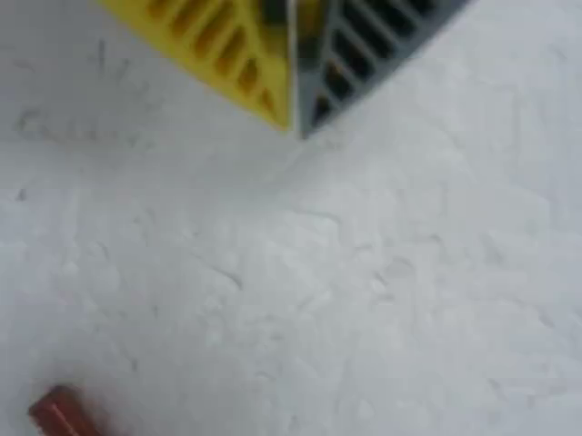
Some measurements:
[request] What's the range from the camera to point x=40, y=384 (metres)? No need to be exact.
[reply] Its depth is about 0.16m.
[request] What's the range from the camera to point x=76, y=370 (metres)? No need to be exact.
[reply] Its depth is about 0.16m.
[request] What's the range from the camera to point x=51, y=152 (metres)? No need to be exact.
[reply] Its depth is about 0.16m.
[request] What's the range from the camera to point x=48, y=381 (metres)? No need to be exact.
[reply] Its depth is about 0.16m.
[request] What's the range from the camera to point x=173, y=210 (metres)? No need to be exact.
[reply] Its depth is about 0.16m.
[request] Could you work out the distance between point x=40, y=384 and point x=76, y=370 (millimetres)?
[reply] roughly 16mm
